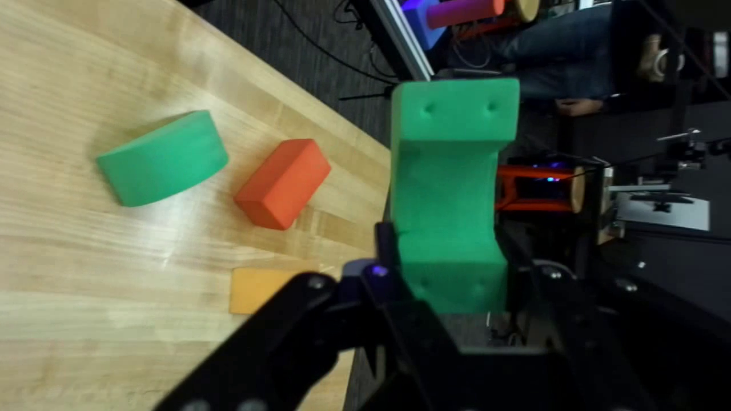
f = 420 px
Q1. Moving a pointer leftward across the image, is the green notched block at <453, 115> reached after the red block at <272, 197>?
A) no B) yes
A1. A)

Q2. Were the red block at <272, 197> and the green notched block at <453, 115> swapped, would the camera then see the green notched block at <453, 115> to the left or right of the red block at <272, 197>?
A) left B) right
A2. A)

